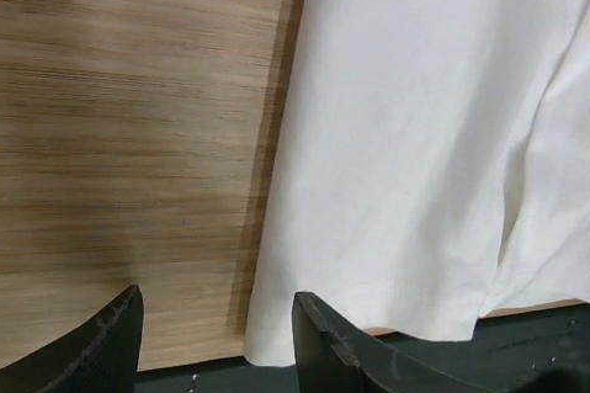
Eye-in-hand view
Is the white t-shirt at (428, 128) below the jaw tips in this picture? no
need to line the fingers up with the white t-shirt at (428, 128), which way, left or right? right
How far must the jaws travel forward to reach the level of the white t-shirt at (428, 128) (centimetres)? approximately 4.7 centimeters
